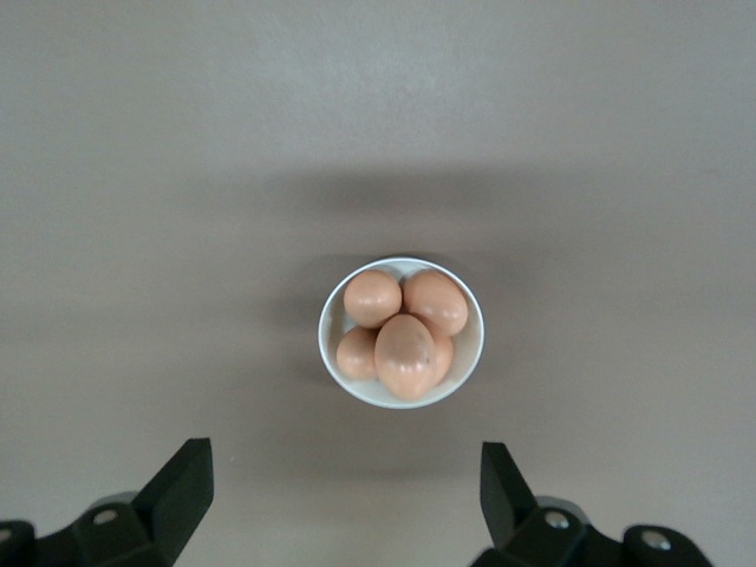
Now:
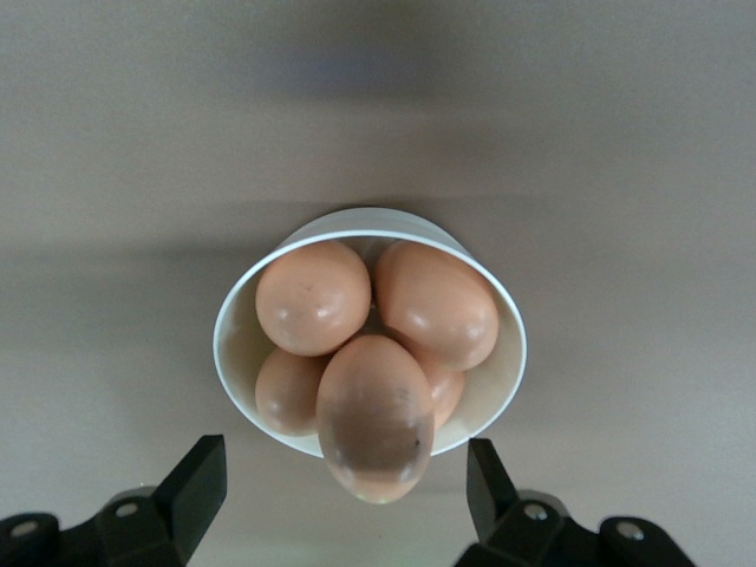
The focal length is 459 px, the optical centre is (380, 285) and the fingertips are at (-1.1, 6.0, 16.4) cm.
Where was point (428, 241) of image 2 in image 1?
[431, 265]
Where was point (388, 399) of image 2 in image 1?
[412, 339]
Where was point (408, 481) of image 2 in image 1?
[422, 372]
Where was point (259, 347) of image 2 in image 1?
[338, 335]
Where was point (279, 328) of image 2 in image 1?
[356, 310]
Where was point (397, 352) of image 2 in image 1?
[416, 321]
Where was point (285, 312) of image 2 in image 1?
[360, 300]
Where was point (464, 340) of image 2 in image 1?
[450, 318]
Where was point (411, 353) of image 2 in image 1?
[423, 324]
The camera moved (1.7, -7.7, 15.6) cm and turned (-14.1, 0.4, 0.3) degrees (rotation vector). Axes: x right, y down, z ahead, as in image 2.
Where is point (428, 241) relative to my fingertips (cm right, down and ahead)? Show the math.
Same point in image 1: (431, 265)
Lens distortion: small
Corrected for the turn = (431, 265) rotated by (14.1, -0.4, -0.3) degrees = (429, 148)
Shift in y = 148 - 241 = -93 px
Pixels from centre = 148 - 285 = -137 px
Depth = (focal length * move down - pixels from centre * move ahead) / shift = (459 * (-7.7) - (-137) * 15.6) / (-93) = (-3534.3 - (-2137.2)) / (-93) = -1397.1 / (-93) = 15.0 cm
Right of the camera = (x - centre x) * depth / focal length = (428 - 380) * 15.0 / 459 = 1.6 cm
Down from the camera = (y - centre y) * depth / focal length = (241 - 285) * 15.0 / 459 = -1.4 cm
Offset = (right, down, depth) - fingertips = (1.6, -1.4, 15.0) - (-1.1, 6.0, 16.4) = (2.7, -7.4, -1.4) cm
Is that point where the fingertips would close? no
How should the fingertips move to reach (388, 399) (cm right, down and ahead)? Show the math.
Same point in image 1: (412, 339)
Lens distortion: small
Corrected for the turn = (412, 339) rotated by (14.1, -0.4, -0.3) degrees = (409, 225)
Shift in y = 225 - 399 = -174 px
Pixels from centre = 225 - 285 = -60 px
Depth = (focal length * move down - pixels from centre * move ahead) / shift = (459 * (-7.7) - (-60) * 15.6) / (-174) = (-3534.3 - (-936)) / (-174) = -2598.3 / (-174) = 14.9 cm
Right of the camera = (x - centre x) * depth / focal length = (388 - 380) * 14.9 / 459 = 0.3 cm
Down from the camera = (y - centre y) * depth / focal length = (399 - 285) * 14.9 / 459 = 3.7 cm
Offset = (right, down, depth) - fingertips = (0.3, 3.7, 14.9) - (-1.1, 6.0, 16.4) = (1.4, -2.3, -1.5) cm
Is that point where the fingertips would close? no
